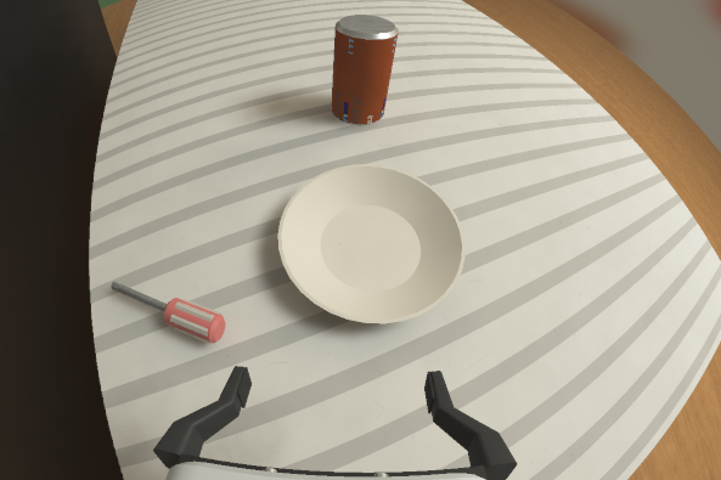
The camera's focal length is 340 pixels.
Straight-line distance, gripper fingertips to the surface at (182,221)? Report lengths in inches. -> about 9.7 in
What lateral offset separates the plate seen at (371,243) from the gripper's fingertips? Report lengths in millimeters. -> right: 20 mm
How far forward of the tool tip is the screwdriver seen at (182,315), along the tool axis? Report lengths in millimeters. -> about 84 mm
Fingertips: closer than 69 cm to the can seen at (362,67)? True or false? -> true
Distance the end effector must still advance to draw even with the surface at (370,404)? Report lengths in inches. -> about 2.3 in
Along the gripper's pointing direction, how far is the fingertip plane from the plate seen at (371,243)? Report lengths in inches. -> about 6.8 in
